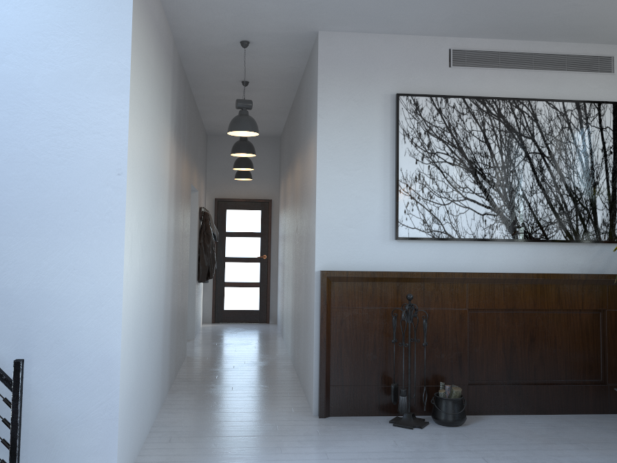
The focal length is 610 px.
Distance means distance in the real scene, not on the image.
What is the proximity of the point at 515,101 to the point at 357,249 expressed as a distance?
193 centimetres

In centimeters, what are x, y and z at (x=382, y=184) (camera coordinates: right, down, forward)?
(65, -41, 532)

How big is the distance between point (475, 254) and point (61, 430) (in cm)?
356

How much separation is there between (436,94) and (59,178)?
332cm

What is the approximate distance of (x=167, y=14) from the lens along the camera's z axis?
16.2 ft

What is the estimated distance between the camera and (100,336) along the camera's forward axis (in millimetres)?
3486

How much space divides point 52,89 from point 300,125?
12.1 feet

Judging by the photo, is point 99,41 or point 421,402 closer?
point 99,41

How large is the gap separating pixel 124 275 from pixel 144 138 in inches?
40.5

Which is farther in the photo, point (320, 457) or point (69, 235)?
point (320, 457)

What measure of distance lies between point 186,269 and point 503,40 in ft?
14.2

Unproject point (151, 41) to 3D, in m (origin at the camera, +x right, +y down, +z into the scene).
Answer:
(-1.11, -1.34, 4.24)

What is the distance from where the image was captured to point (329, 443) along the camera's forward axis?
4536 millimetres

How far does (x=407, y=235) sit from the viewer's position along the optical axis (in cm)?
530

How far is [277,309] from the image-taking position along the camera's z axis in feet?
35.5

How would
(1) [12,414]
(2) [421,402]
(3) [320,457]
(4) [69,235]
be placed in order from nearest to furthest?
(1) [12,414]
(4) [69,235]
(3) [320,457]
(2) [421,402]

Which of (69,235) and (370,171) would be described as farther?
(370,171)

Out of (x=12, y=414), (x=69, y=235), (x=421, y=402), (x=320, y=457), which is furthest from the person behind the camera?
(x=421, y=402)

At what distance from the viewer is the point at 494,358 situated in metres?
5.41

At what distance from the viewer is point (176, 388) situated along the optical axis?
6069 millimetres

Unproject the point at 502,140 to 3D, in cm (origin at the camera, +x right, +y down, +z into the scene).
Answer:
(172, -80, 540)

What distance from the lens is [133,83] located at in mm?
3618

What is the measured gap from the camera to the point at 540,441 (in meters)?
4.67
